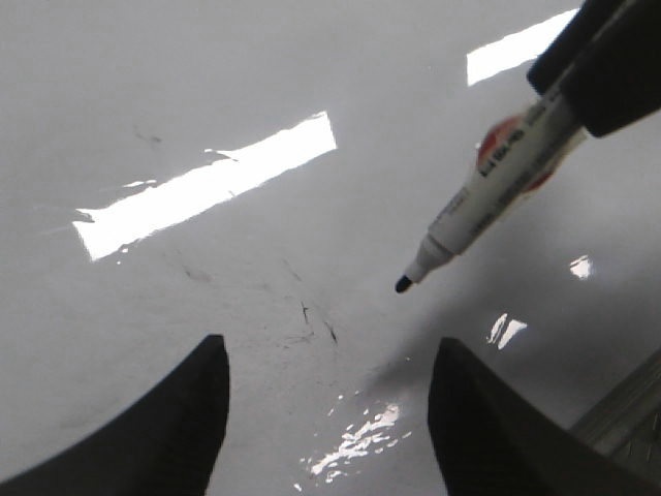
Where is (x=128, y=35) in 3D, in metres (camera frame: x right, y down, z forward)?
(-0.099, -0.093, 0.250)

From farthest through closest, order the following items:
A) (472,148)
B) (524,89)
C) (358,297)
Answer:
1. (524,89)
2. (472,148)
3. (358,297)

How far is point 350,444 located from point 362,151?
0.14 meters

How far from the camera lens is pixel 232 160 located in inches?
9.52

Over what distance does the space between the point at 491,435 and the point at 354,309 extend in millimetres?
151

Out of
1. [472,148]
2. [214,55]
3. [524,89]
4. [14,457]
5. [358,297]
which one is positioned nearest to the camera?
[14,457]

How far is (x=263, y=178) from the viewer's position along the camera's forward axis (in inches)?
9.56

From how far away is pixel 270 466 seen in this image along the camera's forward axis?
19.6 cm

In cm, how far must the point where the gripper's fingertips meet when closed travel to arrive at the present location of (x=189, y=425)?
3.9

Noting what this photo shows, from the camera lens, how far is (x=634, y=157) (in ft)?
1.06

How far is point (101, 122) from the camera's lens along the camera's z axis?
9.05 inches

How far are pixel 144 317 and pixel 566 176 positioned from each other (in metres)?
0.24

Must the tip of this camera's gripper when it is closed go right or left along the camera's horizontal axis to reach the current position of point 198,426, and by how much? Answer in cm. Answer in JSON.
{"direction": "left", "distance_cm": 2.3}

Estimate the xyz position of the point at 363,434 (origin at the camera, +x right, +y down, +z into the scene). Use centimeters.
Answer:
(1.3, 8.5, 21.0)

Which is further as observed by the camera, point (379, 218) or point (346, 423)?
point (379, 218)

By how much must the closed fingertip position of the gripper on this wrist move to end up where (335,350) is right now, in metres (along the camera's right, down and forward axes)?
(0.002, 0.020, 0.104)

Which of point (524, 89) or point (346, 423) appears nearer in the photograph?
point (346, 423)

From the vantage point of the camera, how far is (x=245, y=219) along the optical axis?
232mm

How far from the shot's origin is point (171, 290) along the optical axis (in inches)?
8.30

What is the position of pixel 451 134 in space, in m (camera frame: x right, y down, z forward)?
(0.068, -0.052, 0.288)

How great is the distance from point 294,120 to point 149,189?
0.265 ft

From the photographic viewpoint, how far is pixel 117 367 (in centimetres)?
19.4

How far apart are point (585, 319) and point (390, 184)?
121mm

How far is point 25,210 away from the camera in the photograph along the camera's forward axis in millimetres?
207

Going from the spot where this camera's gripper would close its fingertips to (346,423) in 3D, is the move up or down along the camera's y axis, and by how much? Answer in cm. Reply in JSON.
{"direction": "down", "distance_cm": 4.7}

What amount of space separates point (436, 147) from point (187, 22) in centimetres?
14.6
